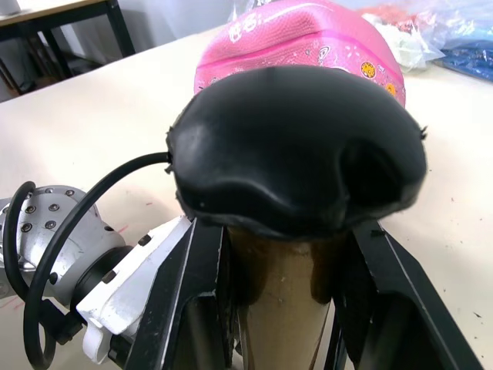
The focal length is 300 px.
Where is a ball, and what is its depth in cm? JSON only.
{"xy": [308, 46], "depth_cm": 16.5}
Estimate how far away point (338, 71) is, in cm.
6.2
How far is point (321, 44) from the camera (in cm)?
16.2
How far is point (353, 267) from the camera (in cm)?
6.6
